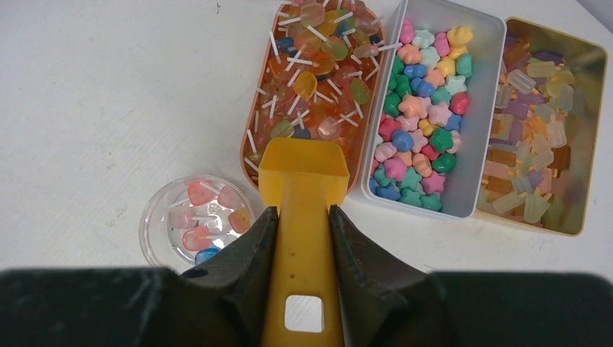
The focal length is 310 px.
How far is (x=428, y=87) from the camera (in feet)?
0.99

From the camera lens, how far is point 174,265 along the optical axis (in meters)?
0.28

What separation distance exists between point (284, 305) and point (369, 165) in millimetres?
173

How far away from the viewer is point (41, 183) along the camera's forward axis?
0.27 m

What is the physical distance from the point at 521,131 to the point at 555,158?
47 millimetres

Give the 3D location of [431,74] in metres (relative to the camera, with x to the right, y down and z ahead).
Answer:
(0.125, -0.101, 0.310)

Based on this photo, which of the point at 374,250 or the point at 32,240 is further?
the point at 32,240

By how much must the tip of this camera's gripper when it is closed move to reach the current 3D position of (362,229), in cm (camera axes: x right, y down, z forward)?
(5.6, 3.5, 15.9)

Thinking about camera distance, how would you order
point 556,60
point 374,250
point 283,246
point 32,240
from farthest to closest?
1. point 556,60
2. point 32,240
3. point 283,246
4. point 374,250

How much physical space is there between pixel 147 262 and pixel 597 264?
0.47m

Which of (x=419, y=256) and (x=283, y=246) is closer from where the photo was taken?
(x=283, y=246)

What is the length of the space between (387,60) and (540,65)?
181 mm

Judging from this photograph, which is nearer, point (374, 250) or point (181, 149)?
point (374, 250)

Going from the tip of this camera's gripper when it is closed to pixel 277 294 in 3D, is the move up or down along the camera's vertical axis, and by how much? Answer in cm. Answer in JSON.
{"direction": "down", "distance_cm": 1.9}

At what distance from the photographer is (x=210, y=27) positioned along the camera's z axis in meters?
0.30

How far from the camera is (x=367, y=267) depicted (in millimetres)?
77

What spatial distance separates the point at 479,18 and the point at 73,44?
1.232ft

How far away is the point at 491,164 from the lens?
31.2cm

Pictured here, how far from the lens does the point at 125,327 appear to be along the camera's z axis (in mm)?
30

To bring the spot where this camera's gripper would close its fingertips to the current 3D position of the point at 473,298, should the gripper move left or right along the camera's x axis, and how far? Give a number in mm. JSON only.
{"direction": "right", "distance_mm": 18}

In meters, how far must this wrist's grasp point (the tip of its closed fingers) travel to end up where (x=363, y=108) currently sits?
0.16

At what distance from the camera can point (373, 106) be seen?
26.9 cm

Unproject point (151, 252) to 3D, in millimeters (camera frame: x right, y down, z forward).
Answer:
(-141, 69, 281)

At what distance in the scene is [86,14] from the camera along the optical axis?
29.0 cm

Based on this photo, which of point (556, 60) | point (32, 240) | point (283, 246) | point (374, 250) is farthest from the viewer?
point (556, 60)

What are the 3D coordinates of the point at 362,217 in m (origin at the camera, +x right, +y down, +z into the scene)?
(0.055, 0.041, 0.309)

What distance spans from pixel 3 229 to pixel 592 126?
1.803ft
